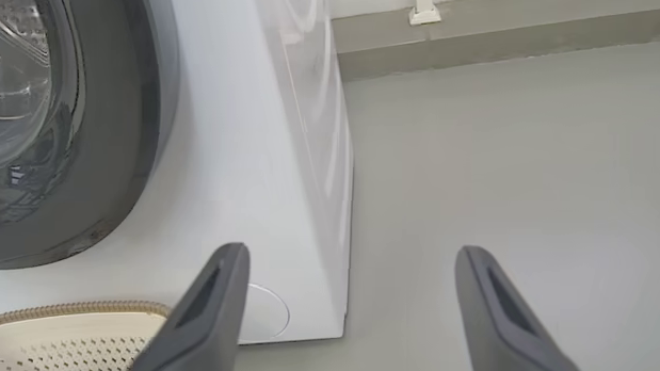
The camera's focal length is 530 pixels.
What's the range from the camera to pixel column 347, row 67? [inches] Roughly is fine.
Around 47 inches
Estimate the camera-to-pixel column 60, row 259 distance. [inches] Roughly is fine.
Around 20 inches
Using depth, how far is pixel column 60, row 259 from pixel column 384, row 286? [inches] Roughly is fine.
Around 15 inches
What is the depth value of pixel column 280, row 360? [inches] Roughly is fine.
Around 24 inches
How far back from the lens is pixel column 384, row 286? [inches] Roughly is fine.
Around 27 inches
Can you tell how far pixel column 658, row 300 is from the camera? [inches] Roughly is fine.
Around 23 inches
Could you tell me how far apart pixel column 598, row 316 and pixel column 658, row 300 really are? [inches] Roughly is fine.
Around 3 inches
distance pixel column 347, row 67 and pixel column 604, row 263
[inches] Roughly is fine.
Around 28 inches
